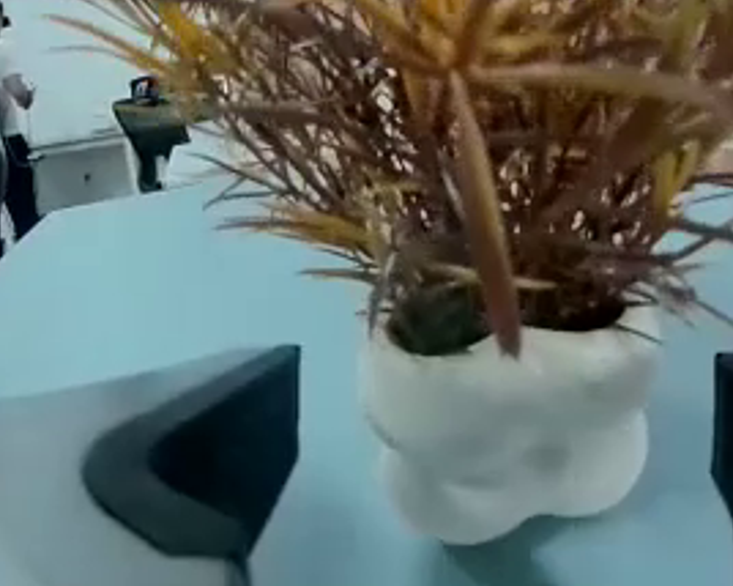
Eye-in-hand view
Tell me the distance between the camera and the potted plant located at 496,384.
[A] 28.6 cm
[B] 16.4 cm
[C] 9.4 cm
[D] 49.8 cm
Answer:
C
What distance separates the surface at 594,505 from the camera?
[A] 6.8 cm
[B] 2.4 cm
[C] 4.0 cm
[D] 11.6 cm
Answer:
D
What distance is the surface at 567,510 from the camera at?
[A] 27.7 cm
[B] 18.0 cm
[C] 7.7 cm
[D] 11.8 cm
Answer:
D
